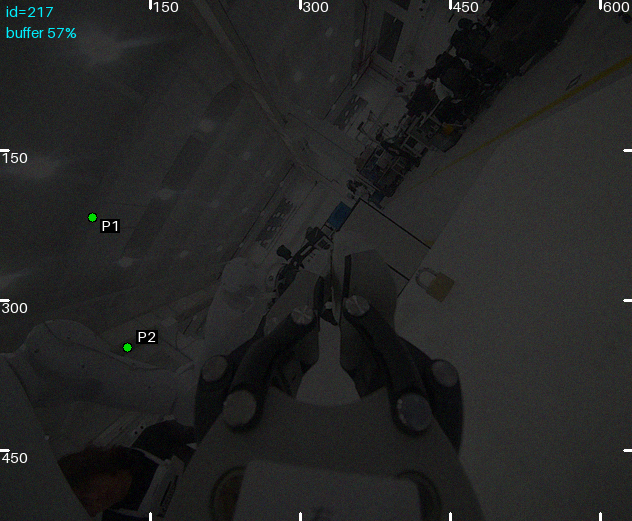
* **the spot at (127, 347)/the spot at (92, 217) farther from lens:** spot at (127, 347)
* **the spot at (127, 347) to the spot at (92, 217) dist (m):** 2.86
